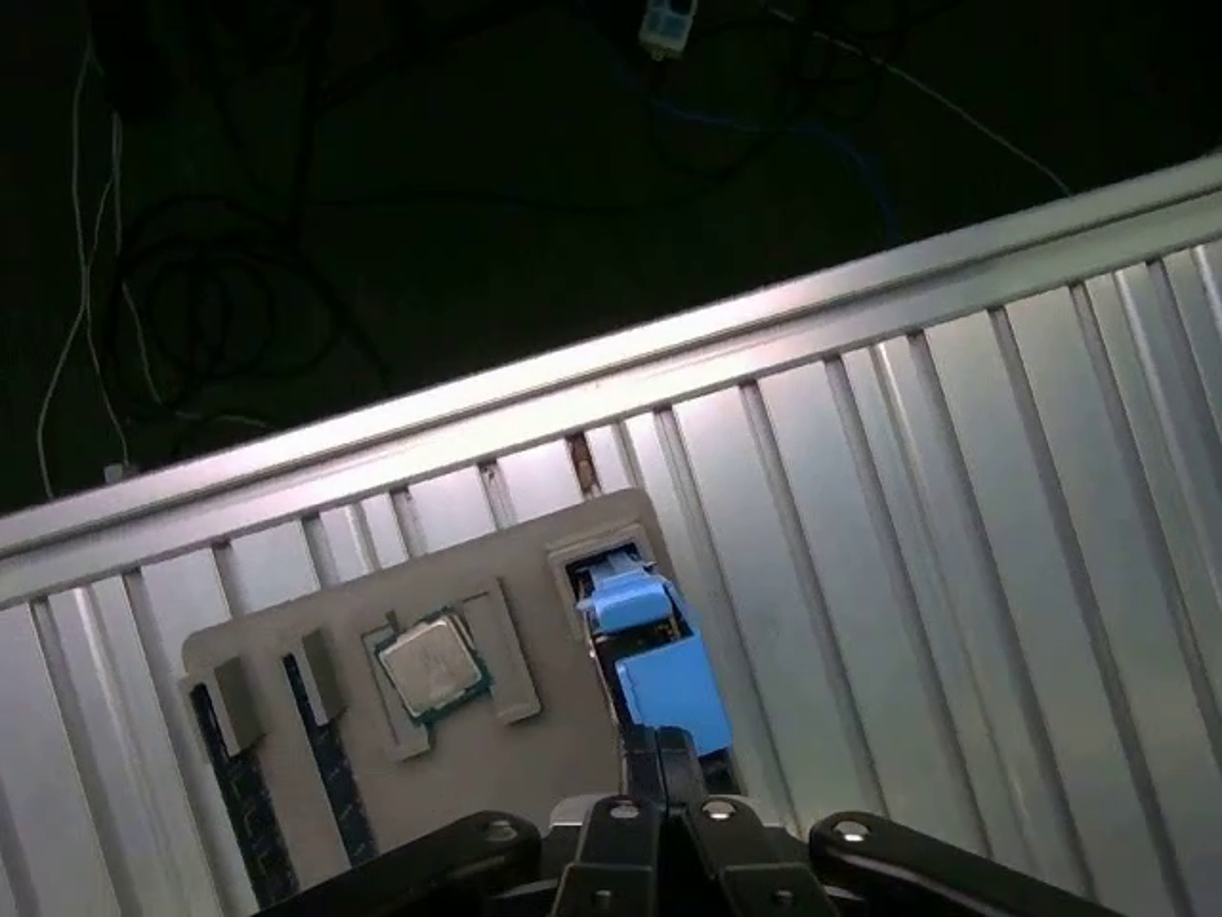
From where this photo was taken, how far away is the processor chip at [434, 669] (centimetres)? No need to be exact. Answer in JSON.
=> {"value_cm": 30}
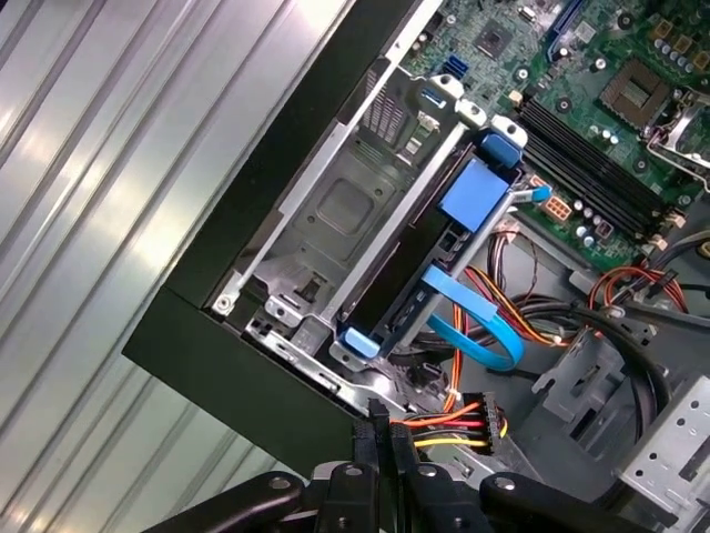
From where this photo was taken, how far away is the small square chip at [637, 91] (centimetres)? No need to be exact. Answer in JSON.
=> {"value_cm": 32}
